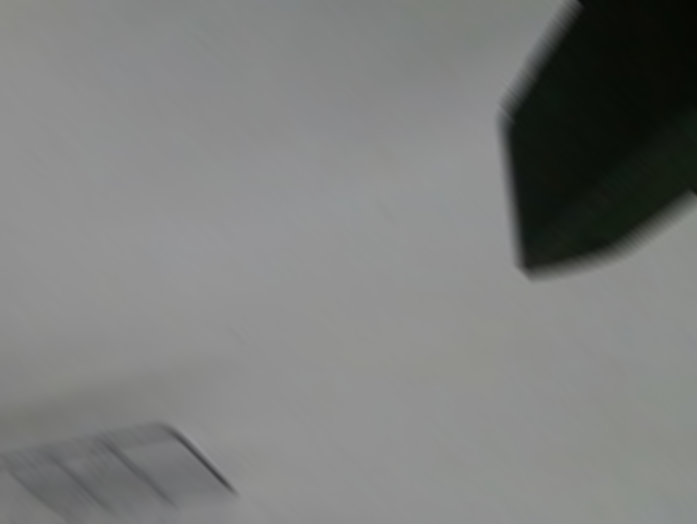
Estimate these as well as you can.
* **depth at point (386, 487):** 338 mm
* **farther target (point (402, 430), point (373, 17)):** point (402, 430)
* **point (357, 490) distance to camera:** 342 mm
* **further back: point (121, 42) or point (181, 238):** point (181, 238)
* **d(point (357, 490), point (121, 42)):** 241 mm
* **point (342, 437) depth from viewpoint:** 314 mm
